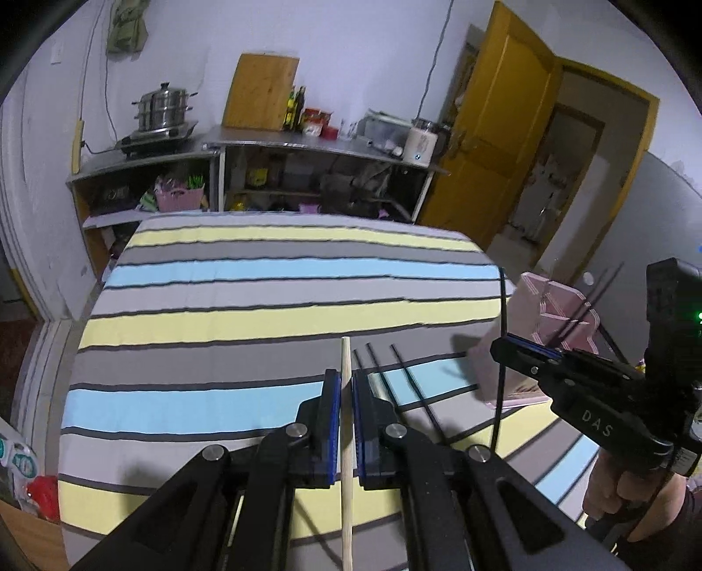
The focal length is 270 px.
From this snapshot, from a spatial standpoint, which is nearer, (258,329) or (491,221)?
(258,329)

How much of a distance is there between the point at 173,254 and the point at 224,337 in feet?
0.617

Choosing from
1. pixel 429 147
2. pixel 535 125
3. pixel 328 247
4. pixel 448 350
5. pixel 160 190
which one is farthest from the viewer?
pixel 535 125

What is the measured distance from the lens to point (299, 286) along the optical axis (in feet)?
1.185

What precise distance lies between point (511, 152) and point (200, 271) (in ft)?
6.274

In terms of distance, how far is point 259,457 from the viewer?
64mm

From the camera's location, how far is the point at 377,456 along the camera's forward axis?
0.072 m

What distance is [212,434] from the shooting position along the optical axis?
198mm

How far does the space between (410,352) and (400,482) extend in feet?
0.860

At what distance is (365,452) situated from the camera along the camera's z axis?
0.239ft

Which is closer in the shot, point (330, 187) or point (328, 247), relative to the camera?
point (328, 247)

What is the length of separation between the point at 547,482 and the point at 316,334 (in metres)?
0.355

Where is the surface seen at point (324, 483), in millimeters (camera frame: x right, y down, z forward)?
(-7, 53, 68)

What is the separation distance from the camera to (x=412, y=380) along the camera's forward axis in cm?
29.2

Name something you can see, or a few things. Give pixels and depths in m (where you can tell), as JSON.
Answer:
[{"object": "yellow door", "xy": [496, 123], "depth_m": 1.146}, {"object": "steamer pot", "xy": [162, 107]}, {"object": "holder", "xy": [553, 316], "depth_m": 0.246}, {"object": "white kettle", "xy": [420, 142], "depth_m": 1.081}, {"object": "pale wooden chopstick", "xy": [346, 395]}, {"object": "cutting board", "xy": [260, 89], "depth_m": 0.977}]

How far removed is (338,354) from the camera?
29.7cm

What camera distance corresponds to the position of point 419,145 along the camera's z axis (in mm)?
1091

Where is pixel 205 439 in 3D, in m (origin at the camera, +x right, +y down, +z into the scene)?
(-0.124, 0.116, 0.192)
